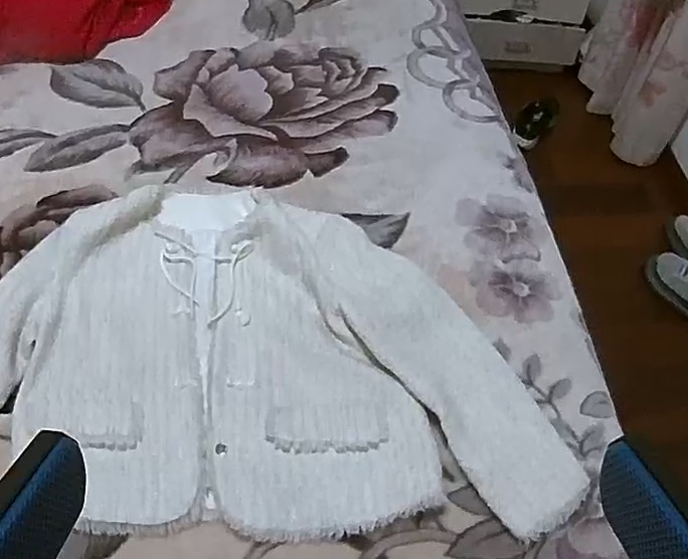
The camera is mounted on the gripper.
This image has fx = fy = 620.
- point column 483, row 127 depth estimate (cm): 104.2
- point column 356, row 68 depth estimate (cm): 111.4
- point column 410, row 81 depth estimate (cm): 110.2
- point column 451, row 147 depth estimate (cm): 100.4
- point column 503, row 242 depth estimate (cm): 89.6
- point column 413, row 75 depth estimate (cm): 111.1
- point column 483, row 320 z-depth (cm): 81.8
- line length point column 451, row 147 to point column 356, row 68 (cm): 25.8
